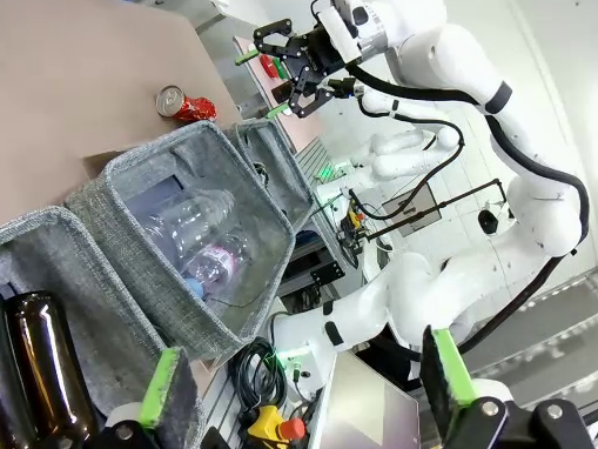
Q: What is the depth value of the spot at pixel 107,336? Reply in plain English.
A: The spot at pixel 107,336 sits 0.332 meters from the camera.
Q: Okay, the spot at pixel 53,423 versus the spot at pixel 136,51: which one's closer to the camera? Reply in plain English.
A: Of the spot at pixel 53,423 and the spot at pixel 136,51, the shallower in depth is the spot at pixel 53,423.
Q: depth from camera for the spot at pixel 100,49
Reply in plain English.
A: From the lens, the spot at pixel 100,49 is about 0.560 meters away.
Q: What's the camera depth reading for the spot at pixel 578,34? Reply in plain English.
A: From where the picture was taken, the spot at pixel 578,34 is about 2.446 meters away.
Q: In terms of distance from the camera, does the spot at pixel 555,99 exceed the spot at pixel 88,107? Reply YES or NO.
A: YES
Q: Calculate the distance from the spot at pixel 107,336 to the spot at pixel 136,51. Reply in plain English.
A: In the real scene, the spot at pixel 107,336 and the spot at pixel 136,51 are separated by 0.532 meters, point to point.
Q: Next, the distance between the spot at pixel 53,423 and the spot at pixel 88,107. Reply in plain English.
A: As the crow flies, the spot at pixel 53,423 to the spot at pixel 88,107 is 0.391 meters.
